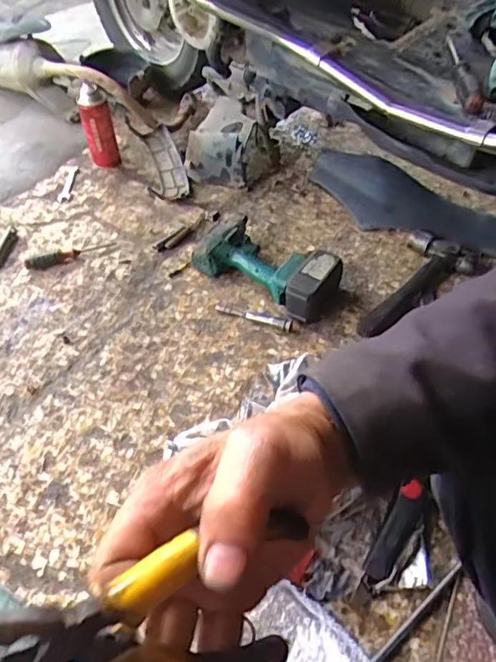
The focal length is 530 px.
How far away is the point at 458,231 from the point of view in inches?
40.55

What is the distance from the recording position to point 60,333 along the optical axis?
2.898 feet

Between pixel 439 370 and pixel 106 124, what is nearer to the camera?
pixel 439 370

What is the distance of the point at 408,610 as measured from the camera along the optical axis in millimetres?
613

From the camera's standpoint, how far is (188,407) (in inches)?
31.21

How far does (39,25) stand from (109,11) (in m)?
0.185

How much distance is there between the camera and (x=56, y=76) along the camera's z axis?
1209 mm

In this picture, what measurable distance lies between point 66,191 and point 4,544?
2.369 feet

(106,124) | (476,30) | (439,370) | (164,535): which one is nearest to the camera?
(164,535)

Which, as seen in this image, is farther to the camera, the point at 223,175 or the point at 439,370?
the point at 223,175

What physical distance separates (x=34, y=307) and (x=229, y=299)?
0.335m

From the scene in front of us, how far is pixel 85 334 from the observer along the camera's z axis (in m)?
0.882

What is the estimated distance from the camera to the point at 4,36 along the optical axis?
1262 millimetres

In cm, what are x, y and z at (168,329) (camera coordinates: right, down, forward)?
(-13.3, -0.3, 88.4)

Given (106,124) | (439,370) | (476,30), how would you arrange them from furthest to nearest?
(106,124)
(476,30)
(439,370)

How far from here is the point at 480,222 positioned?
1.025 meters

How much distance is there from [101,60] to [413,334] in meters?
1.257

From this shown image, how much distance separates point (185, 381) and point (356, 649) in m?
0.423

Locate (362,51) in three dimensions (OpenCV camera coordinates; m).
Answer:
(0.171, -0.416, 0.791)

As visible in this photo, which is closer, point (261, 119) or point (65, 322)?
point (65, 322)

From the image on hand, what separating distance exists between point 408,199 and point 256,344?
0.449 m

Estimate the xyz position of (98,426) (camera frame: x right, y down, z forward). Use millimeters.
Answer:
(-216, 139, 771)

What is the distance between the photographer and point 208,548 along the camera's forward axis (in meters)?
0.193
